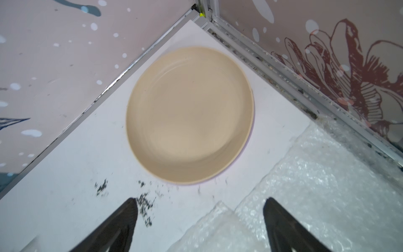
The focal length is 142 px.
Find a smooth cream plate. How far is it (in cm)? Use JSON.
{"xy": [189, 115], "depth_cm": 22.4}
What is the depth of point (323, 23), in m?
0.17
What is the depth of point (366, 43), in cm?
15.5
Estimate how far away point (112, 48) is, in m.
0.29
